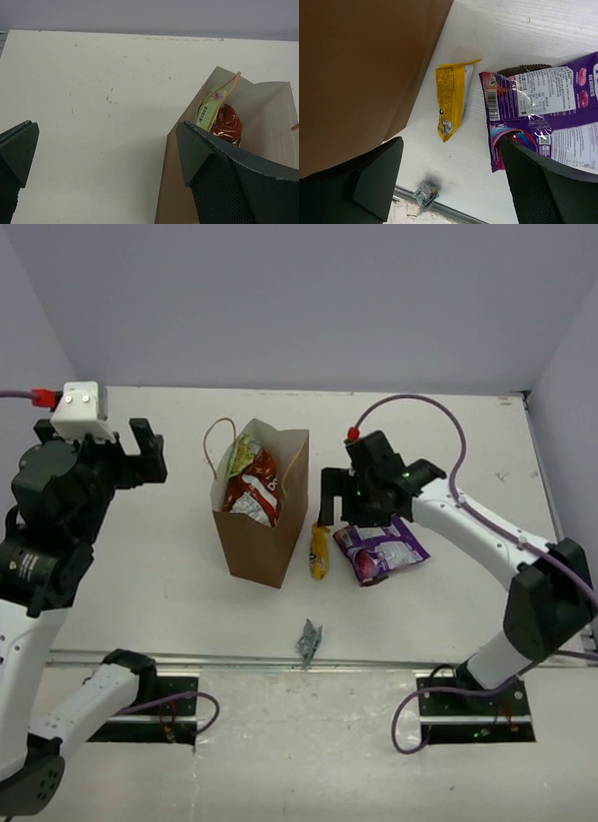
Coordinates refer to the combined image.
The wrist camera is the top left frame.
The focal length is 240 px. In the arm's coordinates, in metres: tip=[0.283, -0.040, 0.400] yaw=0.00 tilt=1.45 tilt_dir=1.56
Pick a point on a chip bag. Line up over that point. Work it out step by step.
Chip bag: pixel (225, 124)
Going straight down, the gripper lands at: (101, 223)
Error right in the image ≈ 0.171 m
Error up in the image ≈ 0.097 m
Image right, in the arm's axes = (cos(yaw), sin(yaw)) = (cos(0.00), sin(0.00)) = (1.000, 0.000)
Image up, in the arm's axes = (-sin(yaw), cos(yaw)) = (0.000, 1.000)
Move = error right × image right + error up × image up = 0.171 × (1.000, 0.000) + 0.097 × (0.000, 1.000) = (0.171, 0.097) m
Goal = tip + move = (0.283, -0.040) + (0.171, 0.097) = (0.454, 0.057) m
Distance to move = √(0.171² + 0.097²) = 0.197 m
Lined up before moving (within 0.02 m)? 0.197 ≥ 0.02, so no
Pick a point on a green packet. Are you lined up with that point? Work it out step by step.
Green packet: pixel (211, 106)
Going straight down, the gripper lands at: (101, 223)
Error right in the image ≈ 0.139 m
Error up in the image ≈ 0.104 m
Image right, in the arm's axes = (cos(yaw), sin(yaw)) = (cos(0.00), sin(0.00)) = (1.000, 0.000)
Image up, in the arm's axes = (-sin(yaw), cos(yaw)) = (0.000, 1.000)
Move = error right × image right + error up × image up = 0.139 × (1.000, 0.000) + 0.104 × (0.000, 1.000) = (0.139, 0.104) m
Goal = tip + move = (0.283, -0.040) + (0.139, 0.104) = (0.422, 0.064) m
Distance to move = √(0.139² + 0.104²) = 0.174 m
Lined up (within 0.02 m)? 0.174 ≥ 0.02, so no
